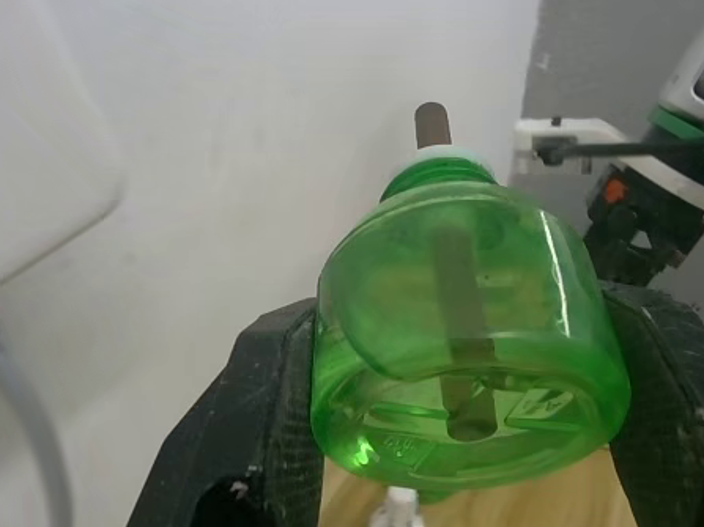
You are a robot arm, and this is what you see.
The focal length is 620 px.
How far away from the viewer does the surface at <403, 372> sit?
about 0.075 metres

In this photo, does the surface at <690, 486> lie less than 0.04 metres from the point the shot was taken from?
no

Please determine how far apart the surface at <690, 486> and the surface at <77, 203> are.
about 0.126 metres

